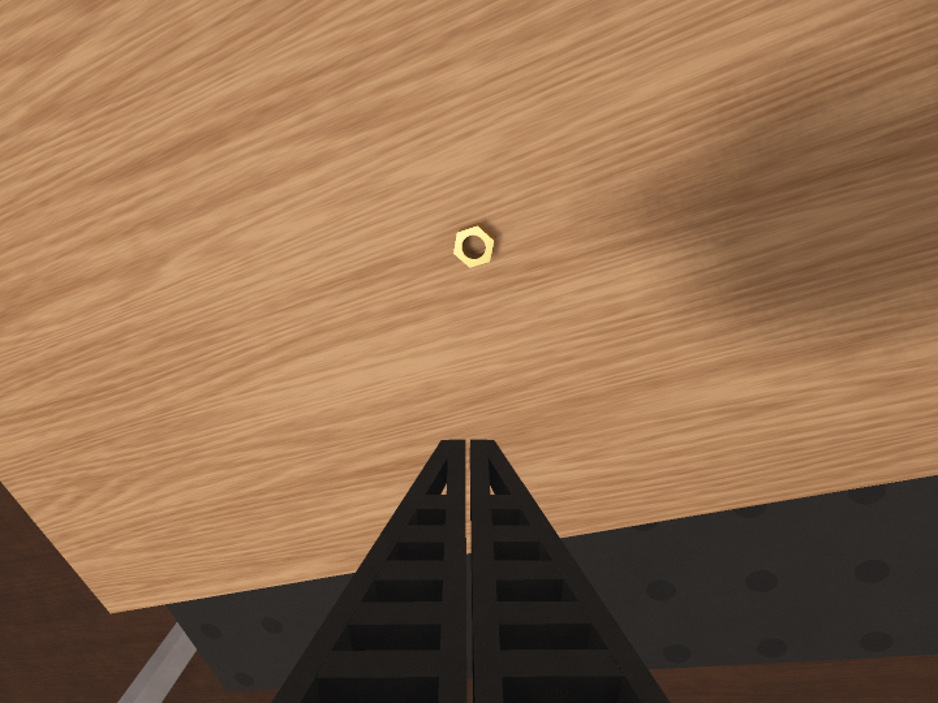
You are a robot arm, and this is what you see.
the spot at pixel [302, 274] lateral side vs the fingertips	Left
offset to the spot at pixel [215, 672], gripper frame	Left by 190 millimetres, down by 349 millimetres and forward by 152 millimetres
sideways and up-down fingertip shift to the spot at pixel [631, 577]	Right by 92 millimetres and down by 194 millimetres
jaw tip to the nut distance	143 millimetres
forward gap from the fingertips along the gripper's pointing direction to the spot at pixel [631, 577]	116 millimetres
